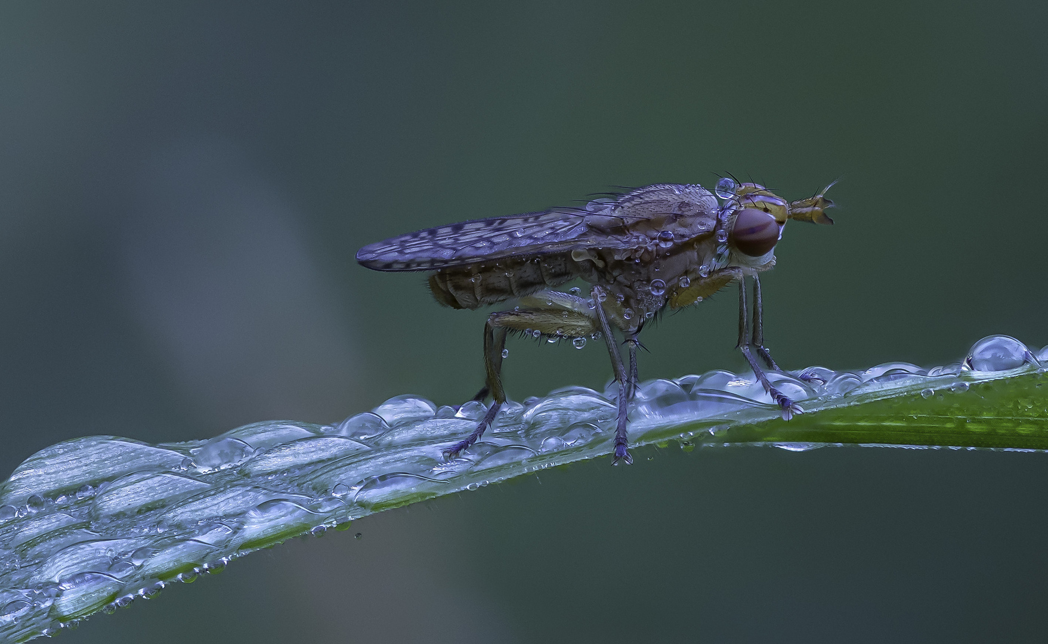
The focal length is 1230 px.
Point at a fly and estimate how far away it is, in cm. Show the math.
Position in the image: (616, 270)
Opposite edges: (361, 262), (830, 220)
Size in the image = √((830 - 361)² + (262 - 220)²) = 471 px
Physical size ≈ 1.0 cm
Distance = focal length × physical size / size in the image = 1230 × 1.0 / 471 = 2.6 cm
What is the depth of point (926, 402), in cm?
1.7
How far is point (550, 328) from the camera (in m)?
0.03
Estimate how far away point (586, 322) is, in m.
0.03
